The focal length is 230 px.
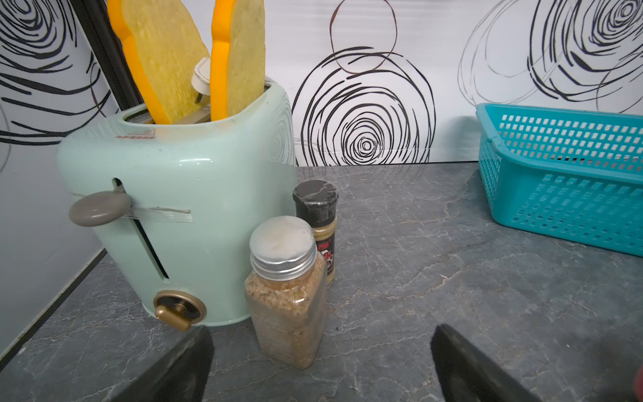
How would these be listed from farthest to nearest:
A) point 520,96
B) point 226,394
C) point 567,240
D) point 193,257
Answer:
point 520,96 > point 567,240 > point 226,394 > point 193,257

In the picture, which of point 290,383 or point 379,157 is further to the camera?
point 379,157

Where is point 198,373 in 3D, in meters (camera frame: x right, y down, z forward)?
(-0.044, 0.059, 0.083)

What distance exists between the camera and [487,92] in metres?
0.484

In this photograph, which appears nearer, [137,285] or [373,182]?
[137,285]

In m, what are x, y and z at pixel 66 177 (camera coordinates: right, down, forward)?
(-0.150, -0.013, 0.135)

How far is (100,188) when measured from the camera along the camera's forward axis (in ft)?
0.431

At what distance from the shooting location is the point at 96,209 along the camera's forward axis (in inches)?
4.59

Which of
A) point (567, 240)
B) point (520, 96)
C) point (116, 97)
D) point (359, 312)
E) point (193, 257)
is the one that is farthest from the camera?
point (520, 96)

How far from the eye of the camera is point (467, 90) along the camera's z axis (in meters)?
0.479

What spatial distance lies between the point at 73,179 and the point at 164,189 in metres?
0.052

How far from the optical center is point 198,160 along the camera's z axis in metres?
0.139

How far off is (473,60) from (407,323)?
1.584 feet

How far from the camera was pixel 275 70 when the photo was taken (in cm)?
43.9

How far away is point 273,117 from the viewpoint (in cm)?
21.0

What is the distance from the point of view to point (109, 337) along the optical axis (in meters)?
0.213

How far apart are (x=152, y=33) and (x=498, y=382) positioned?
0.279 m

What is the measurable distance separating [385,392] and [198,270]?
16.7 cm

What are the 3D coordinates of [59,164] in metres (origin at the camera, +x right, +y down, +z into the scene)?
(-0.155, -0.020, 0.136)

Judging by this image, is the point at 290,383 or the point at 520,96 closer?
the point at 290,383

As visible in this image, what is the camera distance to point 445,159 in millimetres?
540

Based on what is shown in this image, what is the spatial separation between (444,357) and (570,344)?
0.226 metres

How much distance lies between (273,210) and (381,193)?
0.810 feet
